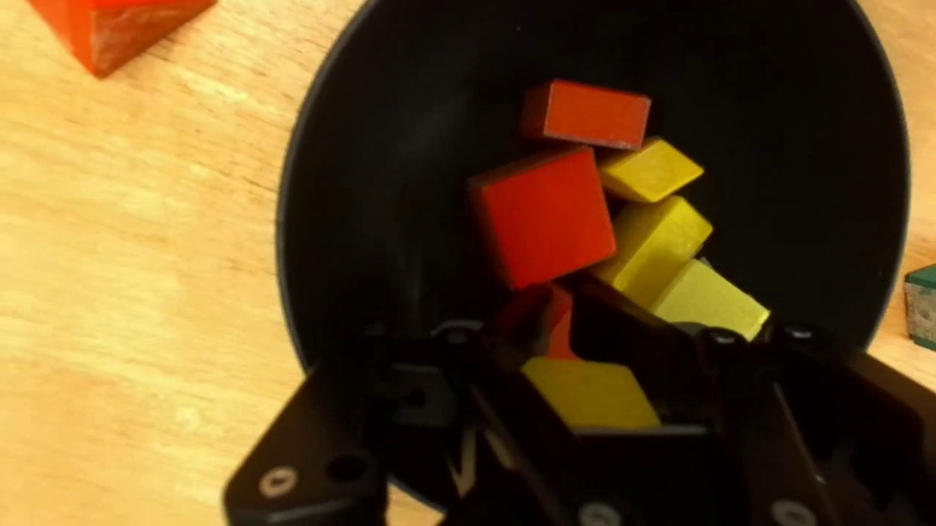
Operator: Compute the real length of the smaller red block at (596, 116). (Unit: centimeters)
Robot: 3.8 cm
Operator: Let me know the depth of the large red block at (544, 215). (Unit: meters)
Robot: 0.160 m
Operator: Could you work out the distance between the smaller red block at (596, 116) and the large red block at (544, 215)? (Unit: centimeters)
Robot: 3.3 cm
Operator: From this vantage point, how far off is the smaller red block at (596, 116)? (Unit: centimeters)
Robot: 15.9 cm
